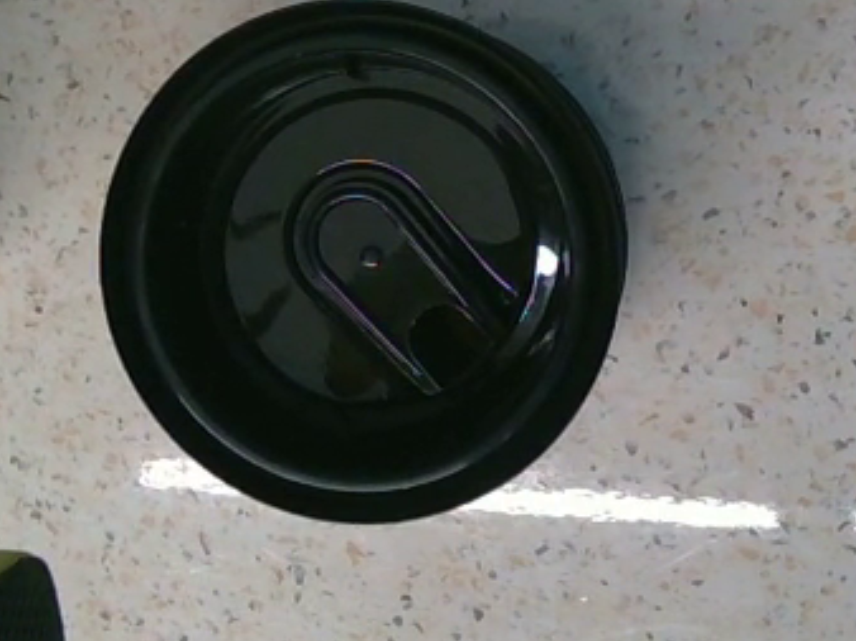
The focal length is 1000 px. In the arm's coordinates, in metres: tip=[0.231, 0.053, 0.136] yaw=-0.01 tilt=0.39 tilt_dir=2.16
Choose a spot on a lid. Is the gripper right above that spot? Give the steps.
Lid: pixel (360, 244)
Where the gripper would land: (642, 310)
Offset right in the picture ≈ -0.049 m
Offset up in the picture ≈ 0.020 m
Picture right, in the arm's axes = (cos(yaw), sin(yaw)) = (cos(-0.01), sin(-0.01)) = (1.000, -0.010)
Picture up, in the arm's axes = (-sin(yaw), cos(yaw)) = (0.010, 1.000)
Move = offset right * picture right + offset up * picture up = -0.049 * (1.000, -0.010) + 0.020 * (0.010, 1.000) = (-0.049, 0.020) m
New position = tip + move = (0.231, 0.053) + (-0.049, 0.020) = (0.182, 0.073) m
Length of the move = sqrt((-0.049)^2 + 0.020^2) = 0.053 m
Lined up (within 0.02 m)? 0.053 >= 0.02, so no
